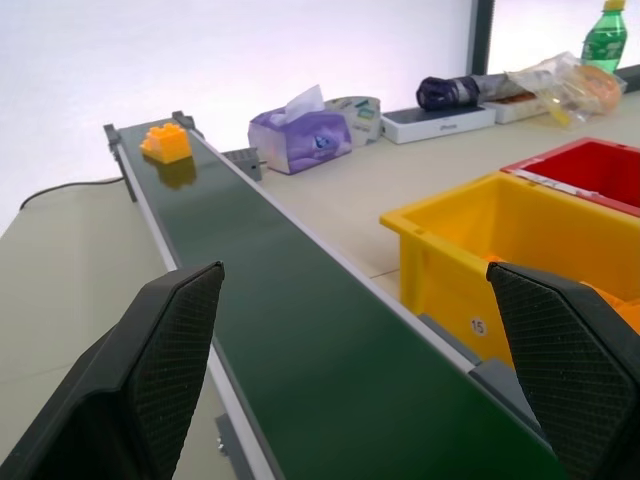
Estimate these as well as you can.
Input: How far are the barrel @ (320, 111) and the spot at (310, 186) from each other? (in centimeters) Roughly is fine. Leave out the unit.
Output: barrel not visible
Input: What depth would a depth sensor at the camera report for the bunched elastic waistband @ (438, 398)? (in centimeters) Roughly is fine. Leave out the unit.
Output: not in the image
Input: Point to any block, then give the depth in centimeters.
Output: (167, 141), 41 cm
